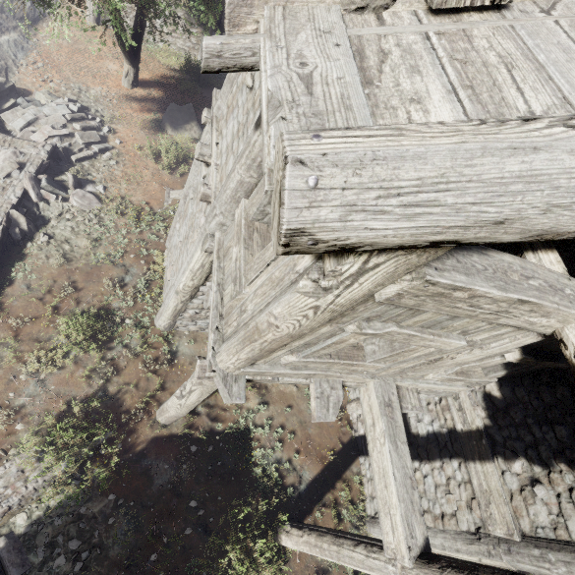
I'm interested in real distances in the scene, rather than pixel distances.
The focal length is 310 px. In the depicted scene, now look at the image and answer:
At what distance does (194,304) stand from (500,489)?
6488 millimetres

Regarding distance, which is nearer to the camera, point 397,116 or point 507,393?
point 397,116

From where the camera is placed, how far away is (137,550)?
19.1 feet

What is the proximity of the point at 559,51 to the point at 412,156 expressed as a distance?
6.30 ft

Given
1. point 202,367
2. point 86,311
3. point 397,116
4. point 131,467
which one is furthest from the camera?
point 86,311

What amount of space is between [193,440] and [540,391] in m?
6.66

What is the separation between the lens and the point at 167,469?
657cm

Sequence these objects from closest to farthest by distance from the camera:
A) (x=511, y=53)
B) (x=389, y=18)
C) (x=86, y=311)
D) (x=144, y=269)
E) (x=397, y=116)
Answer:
(x=397, y=116) < (x=511, y=53) < (x=389, y=18) < (x=86, y=311) < (x=144, y=269)

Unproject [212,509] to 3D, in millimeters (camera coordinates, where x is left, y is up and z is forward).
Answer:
(1555, -4616, 6408)

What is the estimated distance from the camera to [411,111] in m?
1.93

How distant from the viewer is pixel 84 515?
19.3 ft

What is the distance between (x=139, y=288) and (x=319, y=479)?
6.83 m

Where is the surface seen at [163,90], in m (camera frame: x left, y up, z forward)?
(5.59, 8.83, 14.19)

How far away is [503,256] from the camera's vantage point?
2.44 m

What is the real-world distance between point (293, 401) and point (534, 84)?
768cm

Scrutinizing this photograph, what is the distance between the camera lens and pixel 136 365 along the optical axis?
7569mm

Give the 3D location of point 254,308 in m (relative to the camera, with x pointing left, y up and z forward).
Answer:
(0.36, -0.23, 3.37)

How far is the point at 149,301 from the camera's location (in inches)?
336

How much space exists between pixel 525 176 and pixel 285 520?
756cm

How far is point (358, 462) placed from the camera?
7973 millimetres

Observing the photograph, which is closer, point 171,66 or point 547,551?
point 547,551

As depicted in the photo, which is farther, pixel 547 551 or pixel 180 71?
pixel 180 71

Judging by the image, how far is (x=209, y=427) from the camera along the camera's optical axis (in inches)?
287
